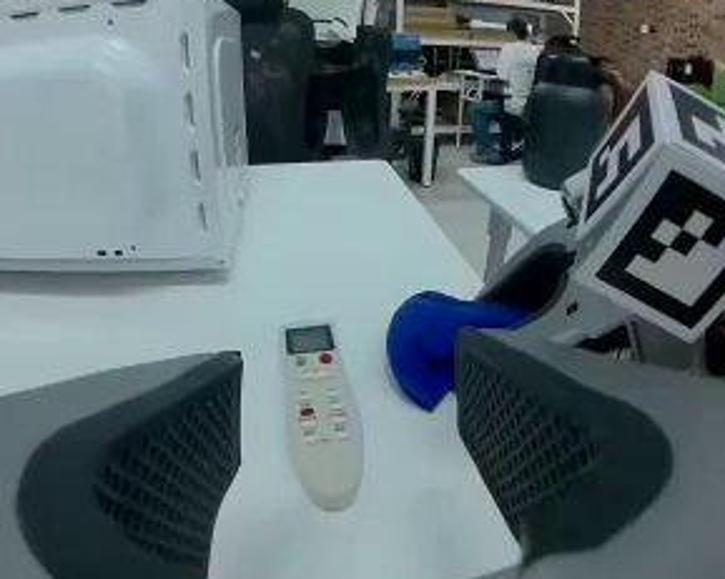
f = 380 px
Query: Does pixel column 365, row 78 sit beyond the 100 cm mark from the camera? (yes/no)
Result: Yes.
Query: Measured from the camera, is pixel column 121, row 131 farther than pixel column 294, row 292? (yes/no)
Result: No.
Query: distance from camera to pixel column 104, row 121 in centimetres?
Result: 21.3 cm.
Query: How much distance separates the camera from pixel column 279, row 502 in centimetres?
Result: 20.0 cm.
Query: How far is pixel column 227, row 73 from me, looking through this camera in centimetres?
Result: 30.4 cm.
